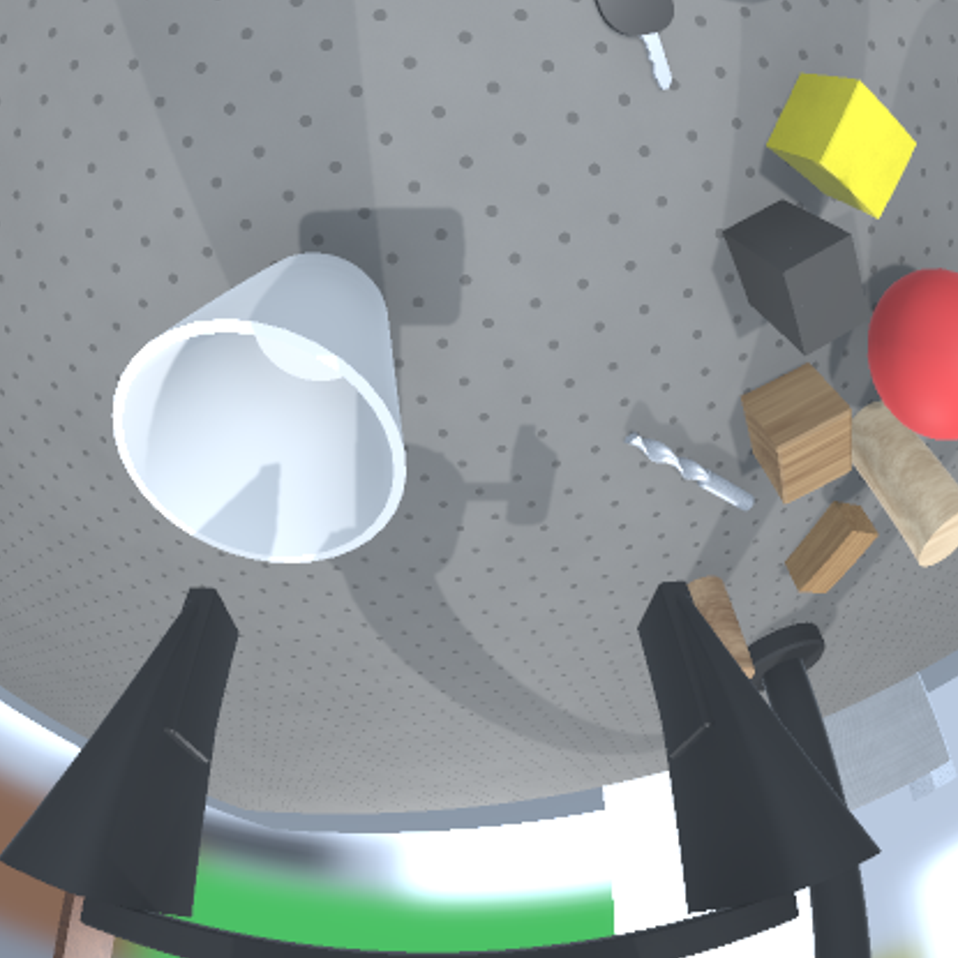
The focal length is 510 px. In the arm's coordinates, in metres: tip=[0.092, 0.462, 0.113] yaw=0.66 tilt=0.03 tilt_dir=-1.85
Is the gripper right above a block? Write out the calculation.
Block: at (799, 273)
Going straight down, the gripper lands at: (441, 333)
Error right in the picture ~ 0.111 m
Error up in the picture ~ 0.050 m
Picture right, in the arm's axes = (cos(yaw), sin(yaw)) = (cos(0.66), sin(0.66)) = (0.790, 0.613)
Picture up, in the arm's axes = (-sin(yaw), cos(yaw)) = (-0.613, 0.790)
Move = error right * picture right + error up * picture up = 0.111 * (0.790, 0.613) + 0.050 * (-0.613, 0.790) = (0.057, 0.108) m
New position = tip + move = (0.092, 0.462) + (0.057, 0.108) = (0.149, 0.570) m
Length of the move = sqrt(0.057**2 + 0.108**2) = 0.122 m
Lined up (within 0.02 m)? 0.122 >= 0.02, so no
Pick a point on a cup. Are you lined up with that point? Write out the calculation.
Cup: at (271, 416)
Going straight down, the gripper lands at: (441, 333)
Error right in the picture ~ -0.062 m
Error up in the picture ~ -0.016 m
Picture right, in the arm's axes = (cos(yaw), sin(yaw)) = (cos(0.66), sin(0.66)) = (0.790, 0.613)
Picture up, in the arm's axes = (-sin(yaw), cos(yaw)) = (-0.613, 0.790)
Move = error right * picture right + error up * picture up = -0.062 * (0.790, 0.613) + (-0.016) * (-0.613, 0.790) = (-0.039, -0.051) m
New position = tip + move = (0.092, 0.462) + (-0.039, -0.051) = (0.053, 0.411) m
Length of the move = sqrt((-0.039)**2 + (-0.051)**2) = 0.064 m
Lined up (within 0.02 m)? 0.064 >= 0.02, so no
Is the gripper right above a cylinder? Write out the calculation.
Cylinder: at (910, 483)
Going straight down, the gripper lands at: (441, 333)
Error right in the picture ~ 0.218 m
Error up in the picture ~ -0.029 m
Picture right, in the arm's axes = (cos(yaw), sin(yaw)) = (cos(0.66), sin(0.66)) = (0.790, 0.613)
Picture up, in the arm's axes = (-sin(yaw), cos(yaw)) = (-0.613, 0.790)
Move = error right * picture right + error up * picture up = 0.218 * (0.790, 0.613) + (-0.029) * (-0.613, 0.790) = (0.190, 0.111) m
New position = tip + move = (0.092, 0.462) + (0.190, 0.111) = (0.282, 0.573) m
Length of the move = sqrt(0.190**2 + 0.111**2) = 0.220 m
Lined up (within 0.02 m)? 0.220 >= 0.02, so no
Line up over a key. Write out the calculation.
Key: at (638, 10)
Going straight down, the gripper lands at: (441, 333)
Error right in the picture ~ 0.063 m
Error up in the picture ~ 0.125 m
Picture right, in the arm's axes = (cos(yaw), sin(yaw)) = (cos(0.66), sin(0.66)) = (0.790, 0.613)
Picture up, in the arm's axes = (-sin(yaw), cos(yaw)) = (-0.613, 0.790)
Move = error right * picture right + error up * picture up = 0.063 * (0.790, 0.613) + 0.125 * (-0.613, 0.790) = (-0.027, 0.137) m
New position = tip + move = (0.092, 0.462) + (-0.027, 0.137) = (0.065, 0.599) m
Length of the move = sqrt((-0.027)**2 + 0.137**2) = 0.140 m
Already lined up (within 0.02 m)? 0.140 >= 0.02, so no
